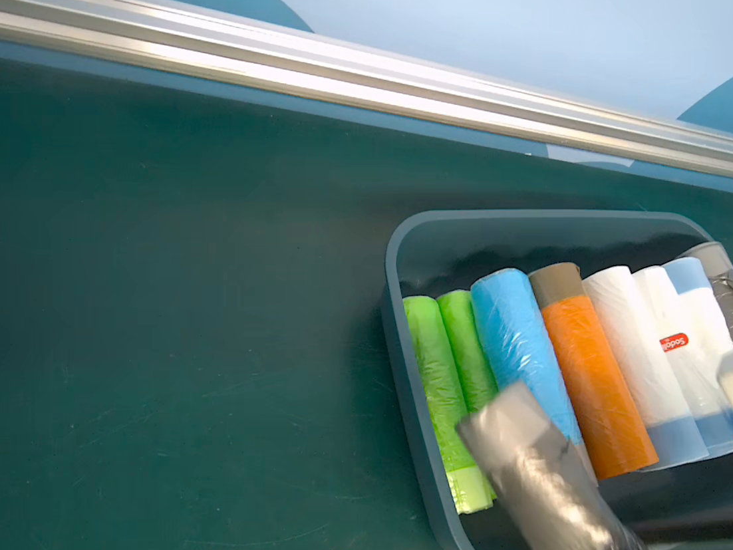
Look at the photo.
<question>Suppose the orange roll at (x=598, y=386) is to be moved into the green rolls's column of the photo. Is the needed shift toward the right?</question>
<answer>No.</answer>
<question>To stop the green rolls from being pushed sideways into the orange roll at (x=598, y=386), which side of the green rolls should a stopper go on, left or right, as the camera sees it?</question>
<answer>Right.</answer>
